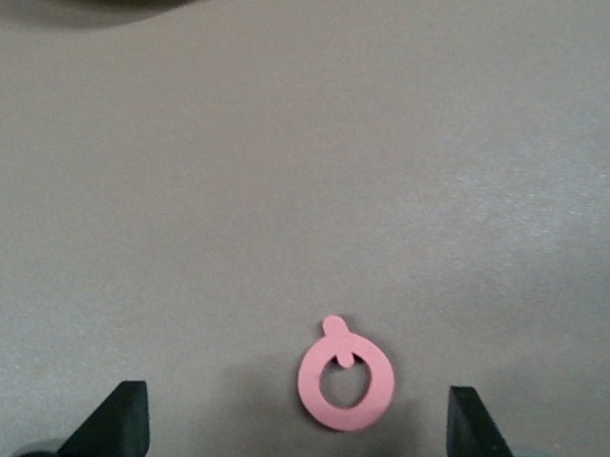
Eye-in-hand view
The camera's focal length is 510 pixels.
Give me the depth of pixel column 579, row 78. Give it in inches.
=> Roughly 7.9 inches.
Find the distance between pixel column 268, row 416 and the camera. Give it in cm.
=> 18.1 centimetres, roughly.
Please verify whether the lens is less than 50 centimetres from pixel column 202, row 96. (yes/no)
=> yes
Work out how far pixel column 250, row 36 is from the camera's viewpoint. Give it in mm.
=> I'd estimate 212 millimetres.
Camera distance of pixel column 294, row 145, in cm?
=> Pixel column 294, row 145 sits about 20.1 centimetres away.
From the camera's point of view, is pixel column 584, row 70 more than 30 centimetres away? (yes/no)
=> no
